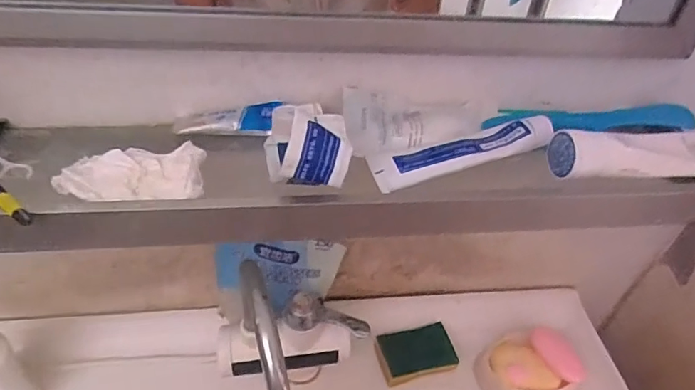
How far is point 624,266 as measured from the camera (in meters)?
0.759

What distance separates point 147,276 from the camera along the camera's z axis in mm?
619

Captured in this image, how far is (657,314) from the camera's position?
0.690 metres

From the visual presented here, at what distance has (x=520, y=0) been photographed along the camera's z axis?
157.9 centimetres

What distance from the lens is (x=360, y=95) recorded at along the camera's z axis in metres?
0.453

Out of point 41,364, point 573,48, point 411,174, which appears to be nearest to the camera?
point 411,174

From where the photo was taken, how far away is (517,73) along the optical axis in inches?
18.91

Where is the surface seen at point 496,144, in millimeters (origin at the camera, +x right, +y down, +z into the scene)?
(128, -43, 431)

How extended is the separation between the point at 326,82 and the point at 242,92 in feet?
0.249

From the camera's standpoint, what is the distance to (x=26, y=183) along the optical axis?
394mm

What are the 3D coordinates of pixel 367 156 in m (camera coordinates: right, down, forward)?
(0.017, -0.033, 0.431)

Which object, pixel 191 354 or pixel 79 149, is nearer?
pixel 79 149

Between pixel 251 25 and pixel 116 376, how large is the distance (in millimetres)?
482

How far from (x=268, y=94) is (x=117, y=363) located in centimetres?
43.4

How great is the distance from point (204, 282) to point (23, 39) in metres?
0.339

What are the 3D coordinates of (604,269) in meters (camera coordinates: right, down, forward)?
(0.399, 0.115, 0.777)

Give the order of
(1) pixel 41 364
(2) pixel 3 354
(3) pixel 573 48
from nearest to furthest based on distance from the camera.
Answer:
(3) pixel 573 48, (2) pixel 3 354, (1) pixel 41 364

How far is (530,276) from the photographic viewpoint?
726mm

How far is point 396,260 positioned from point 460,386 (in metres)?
0.182

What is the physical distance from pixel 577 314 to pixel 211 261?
1.667 feet

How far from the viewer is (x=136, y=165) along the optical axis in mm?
402

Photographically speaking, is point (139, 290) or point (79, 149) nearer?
point (79, 149)

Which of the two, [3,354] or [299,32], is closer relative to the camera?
[299,32]
